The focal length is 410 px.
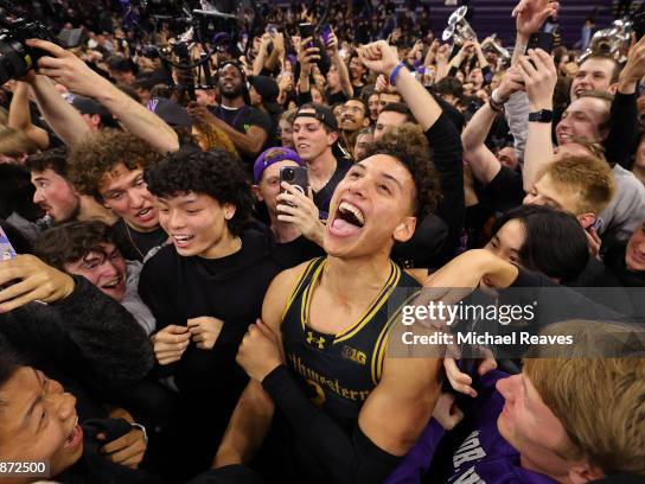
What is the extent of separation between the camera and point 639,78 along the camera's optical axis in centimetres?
237

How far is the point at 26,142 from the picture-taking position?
2.94m

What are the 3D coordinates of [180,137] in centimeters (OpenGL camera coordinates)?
(-87, 65, -253)

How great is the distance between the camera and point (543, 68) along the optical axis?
2149 millimetres

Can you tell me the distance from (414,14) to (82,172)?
540 inches

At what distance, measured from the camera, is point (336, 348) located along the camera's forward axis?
1.37 metres

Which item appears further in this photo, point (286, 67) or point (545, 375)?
point (286, 67)

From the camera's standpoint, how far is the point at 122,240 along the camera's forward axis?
205 cm

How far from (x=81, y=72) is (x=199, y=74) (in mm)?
2920

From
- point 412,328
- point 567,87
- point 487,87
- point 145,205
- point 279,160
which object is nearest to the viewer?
point 412,328

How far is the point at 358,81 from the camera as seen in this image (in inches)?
294

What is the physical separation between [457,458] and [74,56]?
2.37 metres

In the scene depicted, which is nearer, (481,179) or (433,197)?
(433,197)

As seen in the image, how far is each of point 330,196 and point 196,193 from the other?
4.12 ft

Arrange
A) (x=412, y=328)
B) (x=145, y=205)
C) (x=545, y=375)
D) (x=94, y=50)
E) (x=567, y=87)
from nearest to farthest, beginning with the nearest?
1. (x=545, y=375)
2. (x=412, y=328)
3. (x=145, y=205)
4. (x=567, y=87)
5. (x=94, y=50)

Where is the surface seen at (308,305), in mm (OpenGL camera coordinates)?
(-49, -228, -1478)

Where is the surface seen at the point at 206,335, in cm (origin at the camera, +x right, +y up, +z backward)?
(-43, -34, -152)

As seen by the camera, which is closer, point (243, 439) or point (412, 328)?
point (412, 328)

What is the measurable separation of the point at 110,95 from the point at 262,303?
134cm

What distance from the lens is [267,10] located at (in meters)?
6.32

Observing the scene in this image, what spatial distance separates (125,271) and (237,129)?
2627 mm

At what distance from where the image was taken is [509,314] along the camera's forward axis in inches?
54.6

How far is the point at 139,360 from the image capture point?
140 centimetres
